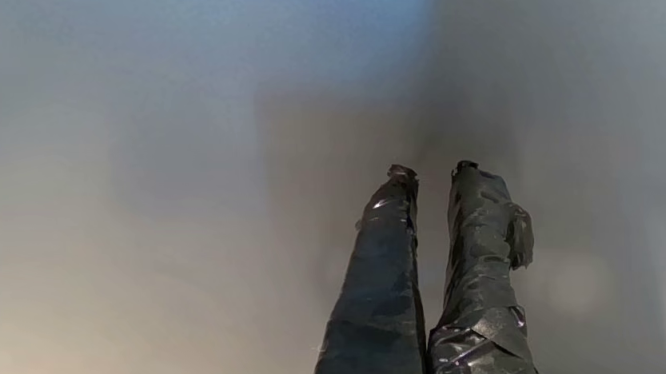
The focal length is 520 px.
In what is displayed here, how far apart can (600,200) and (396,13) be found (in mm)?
72

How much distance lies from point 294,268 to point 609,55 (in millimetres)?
105

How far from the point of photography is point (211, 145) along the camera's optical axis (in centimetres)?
13.8

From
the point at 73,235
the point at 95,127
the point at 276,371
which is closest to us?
the point at 95,127

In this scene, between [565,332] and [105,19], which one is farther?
[565,332]

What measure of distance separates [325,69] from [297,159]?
0.088 feet

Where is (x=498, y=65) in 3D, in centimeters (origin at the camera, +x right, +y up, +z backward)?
(3.6, 2.6, -11.3)

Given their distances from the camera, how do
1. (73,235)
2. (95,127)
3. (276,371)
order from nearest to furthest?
(95,127)
(73,235)
(276,371)

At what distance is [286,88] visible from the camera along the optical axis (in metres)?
0.124

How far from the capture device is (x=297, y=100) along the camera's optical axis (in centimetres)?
12.6

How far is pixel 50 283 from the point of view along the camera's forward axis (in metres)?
0.190

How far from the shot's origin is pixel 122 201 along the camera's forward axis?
15.6cm

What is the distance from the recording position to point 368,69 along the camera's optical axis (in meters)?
0.118

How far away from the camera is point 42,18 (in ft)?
0.402

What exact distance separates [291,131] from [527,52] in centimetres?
5.7

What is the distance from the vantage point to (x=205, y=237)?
0.161m

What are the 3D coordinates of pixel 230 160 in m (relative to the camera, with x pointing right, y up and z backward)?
(-0.026, 0.007, -0.140)

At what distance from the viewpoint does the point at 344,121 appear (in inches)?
5.04

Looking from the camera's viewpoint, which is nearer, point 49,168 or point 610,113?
point 610,113

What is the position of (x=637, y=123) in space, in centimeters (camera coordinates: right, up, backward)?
(7.0, 1.4, -11.6)

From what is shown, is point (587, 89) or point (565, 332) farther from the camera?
point (565, 332)

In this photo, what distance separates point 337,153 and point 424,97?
1.05 inches
